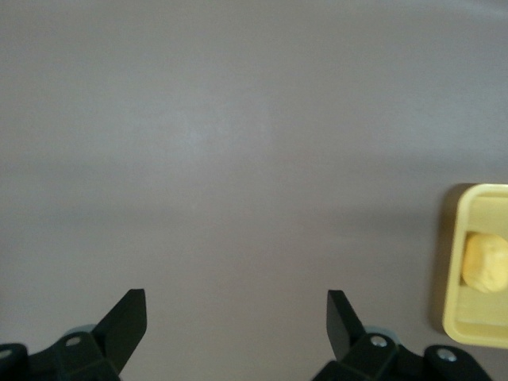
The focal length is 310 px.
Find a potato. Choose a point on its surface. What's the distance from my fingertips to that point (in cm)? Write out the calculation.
Where the fingertips would meet: pixel (237, 310), depth ≈ 16.4 cm
Potato: pixel (486, 263), depth ≈ 45.7 cm
Forward = object depth − fingertip depth = 45.7 − 16.4 = 29.3 cm
Right of the fingertips ≈ 35.5 cm
Down from the fingertips ≈ 4.2 cm
Total distance = √(forward² + right² + down²) = √(29.3² + 35.5² + 4.2²) = 46.2 cm
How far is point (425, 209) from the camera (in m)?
0.495
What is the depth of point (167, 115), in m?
0.546
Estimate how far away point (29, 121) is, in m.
0.597
